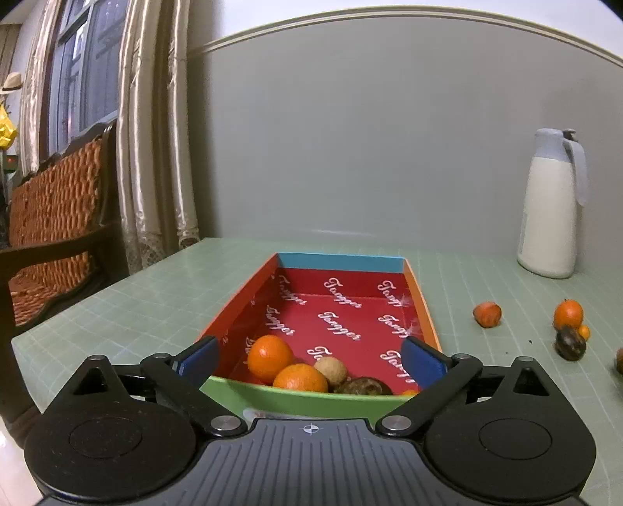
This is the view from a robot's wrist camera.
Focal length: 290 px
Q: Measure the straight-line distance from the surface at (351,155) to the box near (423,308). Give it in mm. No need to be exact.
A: Best guess: 447 millimeters.
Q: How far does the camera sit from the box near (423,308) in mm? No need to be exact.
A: The camera is 240 millimeters from the box near (423,308).
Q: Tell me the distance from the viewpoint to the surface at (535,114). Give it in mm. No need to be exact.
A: About 408 millimeters.
